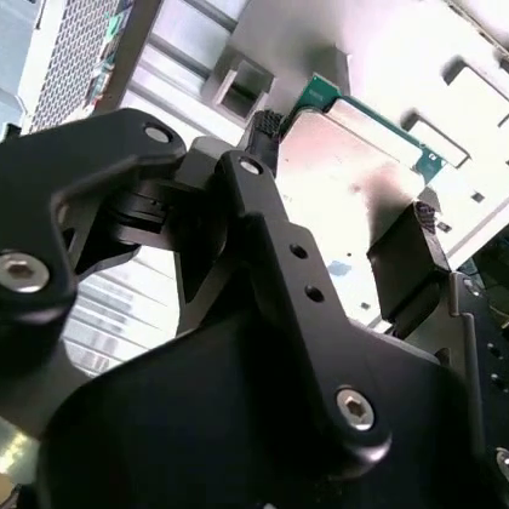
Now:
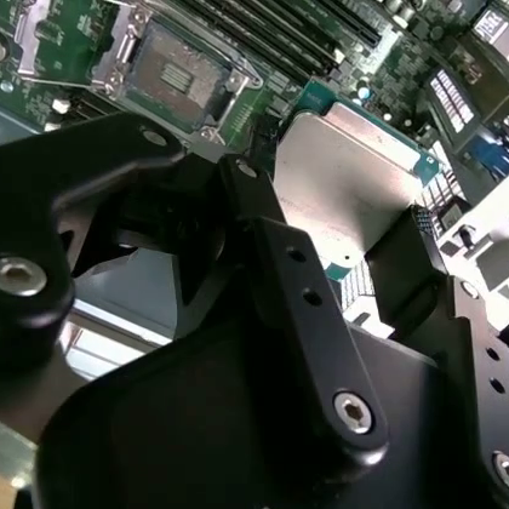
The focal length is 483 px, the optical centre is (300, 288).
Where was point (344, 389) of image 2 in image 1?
on the gripper
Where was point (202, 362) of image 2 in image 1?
on the gripper
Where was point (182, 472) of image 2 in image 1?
on the gripper
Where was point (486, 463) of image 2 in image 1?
on the gripper
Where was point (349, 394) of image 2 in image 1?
on the gripper
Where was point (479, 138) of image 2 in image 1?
out of view
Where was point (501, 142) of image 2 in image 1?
out of view
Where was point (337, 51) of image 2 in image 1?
out of view
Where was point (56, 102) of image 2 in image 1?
out of view
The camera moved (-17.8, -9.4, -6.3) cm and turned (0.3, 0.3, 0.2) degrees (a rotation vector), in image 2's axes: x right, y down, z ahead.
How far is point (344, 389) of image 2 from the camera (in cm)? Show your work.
In image 1: it moves with the camera, so can't triangulate
Depth ≈ 7.1 cm
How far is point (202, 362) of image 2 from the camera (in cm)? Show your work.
In image 1: it moves with the camera, so can't triangulate
Depth ≈ 7.3 cm
